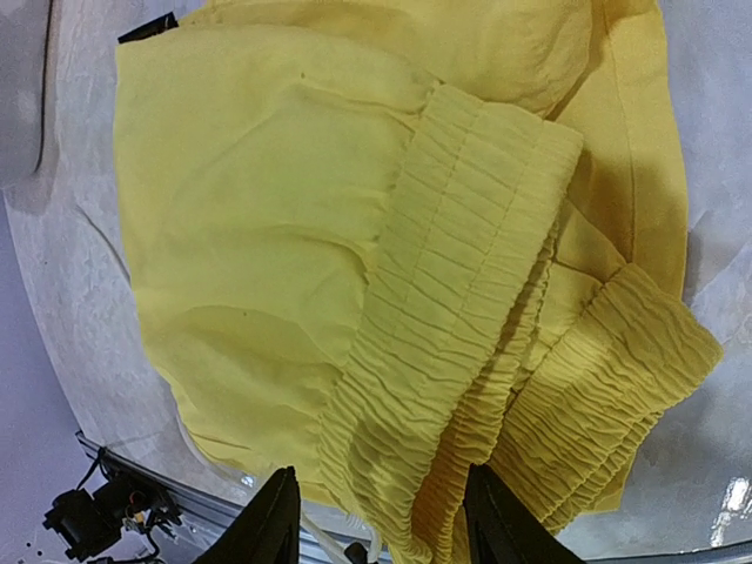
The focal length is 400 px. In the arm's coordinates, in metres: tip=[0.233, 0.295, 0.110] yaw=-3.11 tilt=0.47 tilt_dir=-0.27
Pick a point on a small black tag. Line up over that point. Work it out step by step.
Small black tag: at (166, 22)
Going straight down, the gripper lands at: (405, 452)
Error right in the picture ~ -0.180 m
Error up in the picture ~ 0.177 m
Picture right, in the arm's axes = (cos(yaw), sin(yaw)) = (cos(-3.11), sin(-3.11)) = (-1.000, -0.032)
Picture up, in the arm's axes = (-sin(yaw), cos(yaw)) = (0.032, -1.000)
Move = error right * picture right + error up * picture up = -0.180 * (-1.000, -0.032) + 0.177 * (0.032, -1.000) = (0.186, -0.171) m
Goal = tip + move = (0.233, 0.295) + (0.186, -0.171) = (0.419, 0.124) m
Distance to move = sqrt(0.186**2 + (-0.171)**2) = 0.253 m
Lined up already (within 0.02 m)? 0.253 >= 0.02, so no
